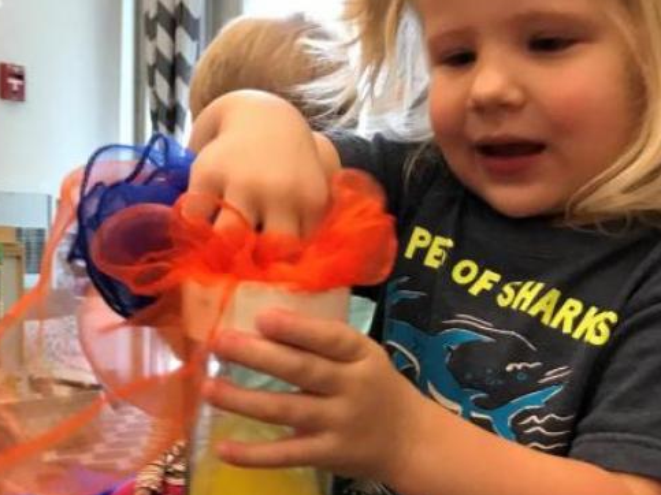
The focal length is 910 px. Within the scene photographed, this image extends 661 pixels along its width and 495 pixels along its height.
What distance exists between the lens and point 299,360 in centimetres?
28

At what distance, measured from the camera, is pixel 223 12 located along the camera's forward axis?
10.8 feet

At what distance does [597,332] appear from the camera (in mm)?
470

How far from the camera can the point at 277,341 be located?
0.92 feet

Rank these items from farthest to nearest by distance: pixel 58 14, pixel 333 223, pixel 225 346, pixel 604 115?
pixel 58 14, pixel 604 115, pixel 333 223, pixel 225 346

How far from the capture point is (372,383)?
30 centimetres

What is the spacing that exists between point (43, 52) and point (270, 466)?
3.05 meters

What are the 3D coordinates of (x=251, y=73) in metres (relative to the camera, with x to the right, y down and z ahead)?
(-0.10, -0.22, 1.17)

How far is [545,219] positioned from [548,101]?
8 cm

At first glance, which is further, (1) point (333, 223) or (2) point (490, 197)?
(2) point (490, 197)

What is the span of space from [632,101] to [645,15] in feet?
0.15

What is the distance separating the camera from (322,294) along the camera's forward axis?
0.98ft

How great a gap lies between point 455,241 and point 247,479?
0.28 meters

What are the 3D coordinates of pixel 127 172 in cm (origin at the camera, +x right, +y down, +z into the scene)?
(-9, -3, 39)

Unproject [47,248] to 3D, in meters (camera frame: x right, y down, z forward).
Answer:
(-0.12, 0.00, 0.39)

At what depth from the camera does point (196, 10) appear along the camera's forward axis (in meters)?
3.21

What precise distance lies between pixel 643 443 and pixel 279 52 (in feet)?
2.80

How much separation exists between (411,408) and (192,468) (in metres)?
0.08

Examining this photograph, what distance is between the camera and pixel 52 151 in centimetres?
317

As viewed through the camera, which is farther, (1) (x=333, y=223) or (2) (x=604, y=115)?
(2) (x=604, y=115)

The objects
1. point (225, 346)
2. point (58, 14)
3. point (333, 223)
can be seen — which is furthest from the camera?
point (58, 14)

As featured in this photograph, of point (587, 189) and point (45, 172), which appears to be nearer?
point (587, 189)

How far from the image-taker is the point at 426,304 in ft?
1.80
